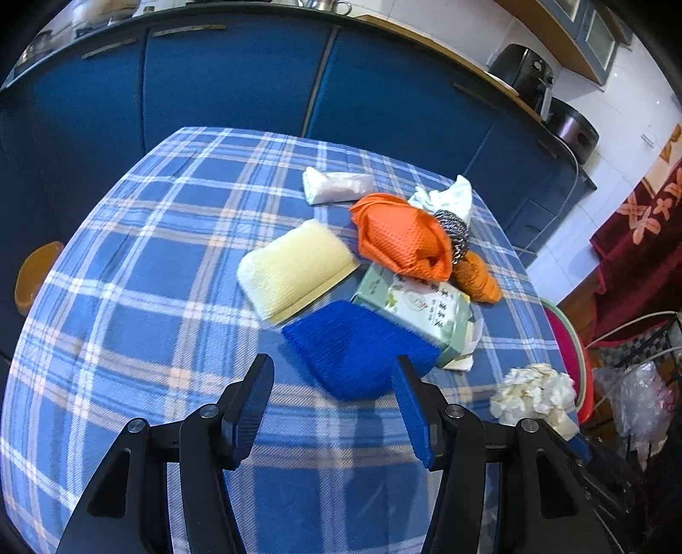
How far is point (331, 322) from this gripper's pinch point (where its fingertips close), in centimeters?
2.2

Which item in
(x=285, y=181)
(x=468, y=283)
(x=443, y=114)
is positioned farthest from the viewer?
(x=443, y=114)

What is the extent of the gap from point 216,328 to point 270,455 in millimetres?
83

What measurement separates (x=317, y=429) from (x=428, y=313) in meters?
0.10

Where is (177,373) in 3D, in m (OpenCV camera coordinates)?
(-0.091, 0.047, 0.127)

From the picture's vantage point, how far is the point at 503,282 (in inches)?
10.83

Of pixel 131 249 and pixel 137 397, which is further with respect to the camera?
pixel 131 249

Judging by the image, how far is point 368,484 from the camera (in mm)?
118

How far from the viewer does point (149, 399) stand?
11.2cm

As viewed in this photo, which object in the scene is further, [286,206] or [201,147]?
[201,147]

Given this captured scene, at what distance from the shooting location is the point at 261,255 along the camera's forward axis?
167mm

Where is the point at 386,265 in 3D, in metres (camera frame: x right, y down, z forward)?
(0.034, -0.018, 0.174)

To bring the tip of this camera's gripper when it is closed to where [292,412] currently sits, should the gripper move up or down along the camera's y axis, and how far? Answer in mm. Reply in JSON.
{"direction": "down", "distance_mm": 33}

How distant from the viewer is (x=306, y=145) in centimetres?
34.8

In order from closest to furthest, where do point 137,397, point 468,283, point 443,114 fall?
point 137,397 < point 468,283 < point 443,114

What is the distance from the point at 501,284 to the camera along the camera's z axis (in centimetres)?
27.1

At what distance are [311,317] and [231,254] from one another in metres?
0.09

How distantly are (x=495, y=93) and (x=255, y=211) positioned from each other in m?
0.67

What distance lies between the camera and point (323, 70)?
38.8 cm

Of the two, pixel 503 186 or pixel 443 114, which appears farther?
pixel 503 186

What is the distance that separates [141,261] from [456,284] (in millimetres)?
280

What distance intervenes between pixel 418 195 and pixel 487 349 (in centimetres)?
19.0

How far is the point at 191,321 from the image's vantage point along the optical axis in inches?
5.85

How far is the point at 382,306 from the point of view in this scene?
16.6 cm

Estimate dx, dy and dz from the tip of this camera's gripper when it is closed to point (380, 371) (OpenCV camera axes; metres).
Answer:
(0.024, 0.007, 0.002)

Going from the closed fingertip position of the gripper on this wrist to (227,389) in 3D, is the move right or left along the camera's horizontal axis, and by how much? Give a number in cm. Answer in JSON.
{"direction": "left", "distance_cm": 3.9}

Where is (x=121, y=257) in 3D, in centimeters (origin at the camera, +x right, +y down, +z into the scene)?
(-16.9, -2.7, 15.6)
